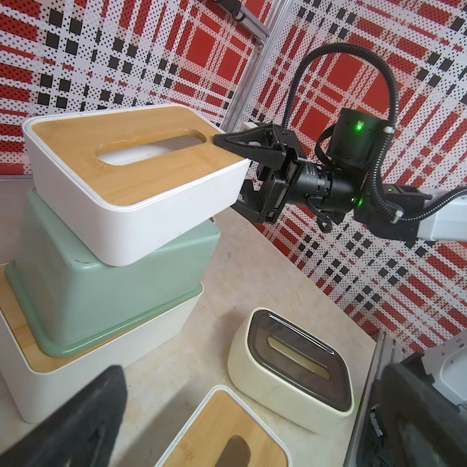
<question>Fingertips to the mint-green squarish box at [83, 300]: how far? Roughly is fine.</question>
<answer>0.19 meters.</answer>
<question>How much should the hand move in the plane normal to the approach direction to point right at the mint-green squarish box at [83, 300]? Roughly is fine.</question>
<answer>Left 0.14 meters, down 0.06 meters.</answer>
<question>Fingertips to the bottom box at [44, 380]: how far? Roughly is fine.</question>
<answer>0.23 meters.</answer>
